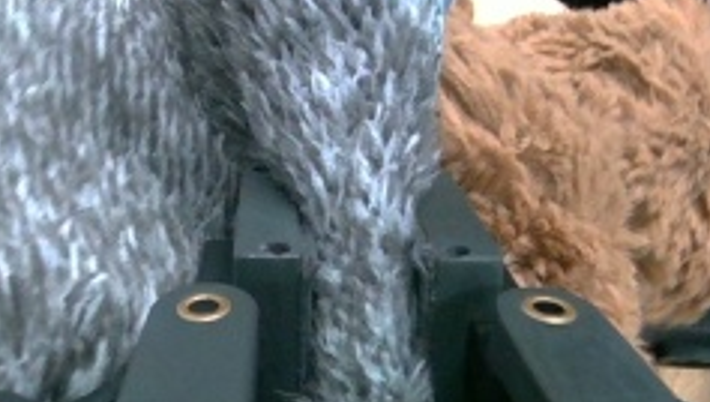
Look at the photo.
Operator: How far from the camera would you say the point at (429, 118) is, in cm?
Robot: Measured from the camera, the point at (429, 118) is 9.9 cm away.
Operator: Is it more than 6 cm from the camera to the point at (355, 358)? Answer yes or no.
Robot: yes
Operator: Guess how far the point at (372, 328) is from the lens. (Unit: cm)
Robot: The range from the camera to the point at (372, 328) is 8.7 cm.
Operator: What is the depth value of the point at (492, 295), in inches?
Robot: The distance from the camera to the point at (492, 295) is 3.4 in.
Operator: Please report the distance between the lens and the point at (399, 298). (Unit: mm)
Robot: From the lens, the point at (399, 298) is about 88 mm away.
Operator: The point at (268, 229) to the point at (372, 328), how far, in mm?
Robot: The point at (268, 229) and the point at (372, 328) sit about 20 mm from each other.
